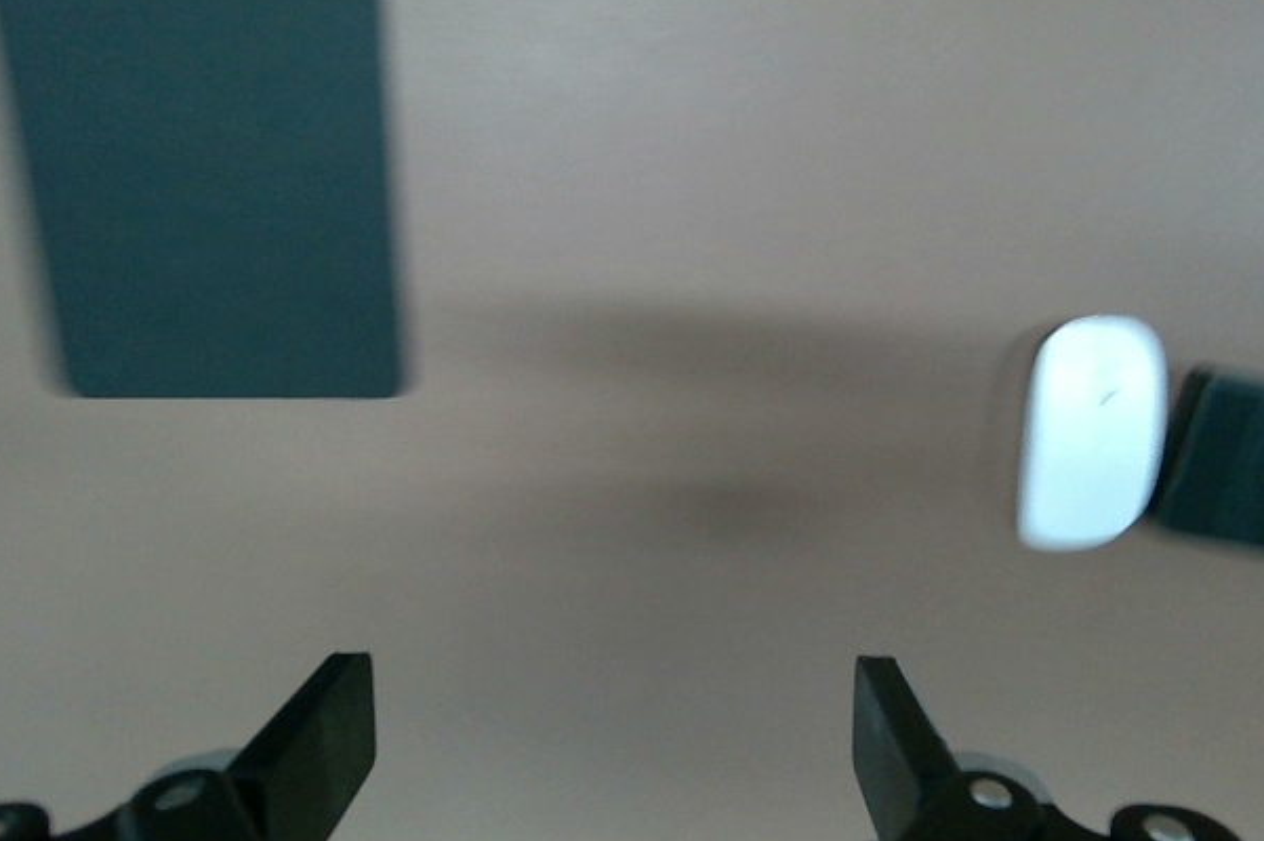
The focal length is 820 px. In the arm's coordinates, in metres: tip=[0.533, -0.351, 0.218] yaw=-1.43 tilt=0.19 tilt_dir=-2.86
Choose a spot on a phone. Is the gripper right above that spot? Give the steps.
Phone: at (1246, 465)
Going straight down, the gripper lands at: (630, 366)
Error right in the image ≈ 0.299 m
Error up in the image ≈ -0.057 m
Image right, in the arm's axes = (cos(yaw), sin(yaw)) = (cos(-1.43), sin(-1.43)) = (0.140, -0.990)
Image up, in the arm's axes = (-sin(yaw), cos(yaw)) = (0.990, 0.140)
Move = error right × image right + error up × image up = 0.299 × (0.140, -0.990) + (-0.057) × (0.990, 0.140) = (-0.015, -0.304) m
New position = tip + move = (0.533, -0.351) + (-0.015, -0.304) = (0.518, -0.655) m
Distance to move = √((-0.015)² + (-0.304)²) = 0.304 m
Lined up (within 0.02 m)? 0.304 ≥ 0.02, so no
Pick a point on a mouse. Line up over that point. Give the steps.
Mouse: at (1094, 432)
Going straight down, the gripper lands at: (630, 366)
Error right in the image ≈ 0.217 m
Error up in the image ≈ -0.034 m
Image right, in the arm's axes = (cos(yaw), sin(yaw)) = (cos(-1.43), sin(-1.43)) = (0.140, -0.990)
Image up, in the arm's axes = (-sin(yaw), cos(yaw)) = (0.990, 0.140)
Move = error right × image right + error up × image up = 0.217 × (0.140, -0.990) + (-0.034) × (0.990, 0.140) = (-0.003, -0.220) m
New position = tip + move = (0.533, -0.351) + (-0.003, -0.220) = (0.530, -0.571) m
Distance to move = √((-0.003)² + (-0.220)²) = 0.220 m
Lined up already (within 0.02 m)? 0.220 ≥ 0.02, so no
